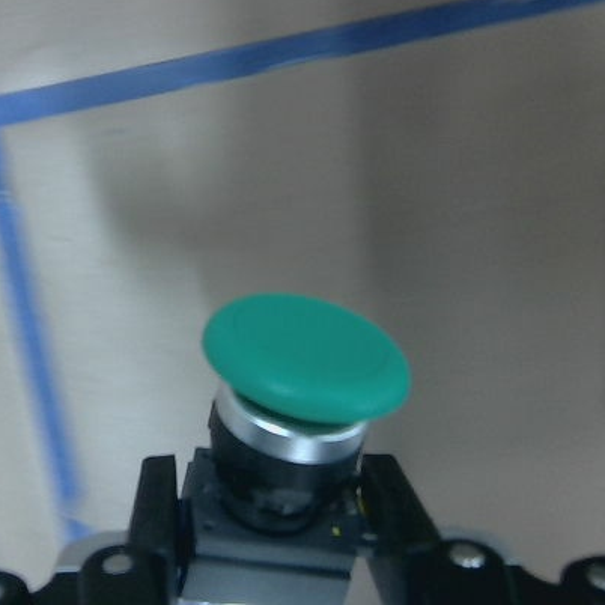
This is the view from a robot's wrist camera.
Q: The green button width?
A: 3.9 cm
